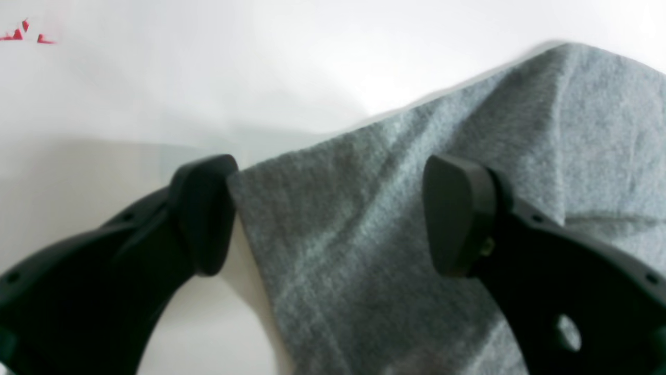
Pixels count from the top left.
[request] Let me know the depth of the spot at (370,221). Give it in cm. Tell me briefly.
[reply] 13.6 centimetres or so.
[request] If I'm looking through this camera, how far away is the spot at (160,245)? Give it in cm. Tell me briefly.
[reply] Approximately 6.8 centimetres.
[request] what is distance of the spot at (188,176) to the camera
Give it in cm. Answer in a sentence.
[reply] The spot at (188,176) sits about 7.4 centimetres away.
[request] For the spot at (373,138) and the spot at (442,201), which is farther from the camera? Answer in a sentence.
[reply] It would be the spot at (373,138).
[request] how far apart the spot at (373,138) and the spot at (370,221)
Give it in cm. Answer in a sentence.
[reply] They're about 4.0 centimetres apart.
[request] What distance separates the spot at (335,48) from the camera? Give it in cm. Tell me briefly.
[reply] 13.0 centimetres from the camera.
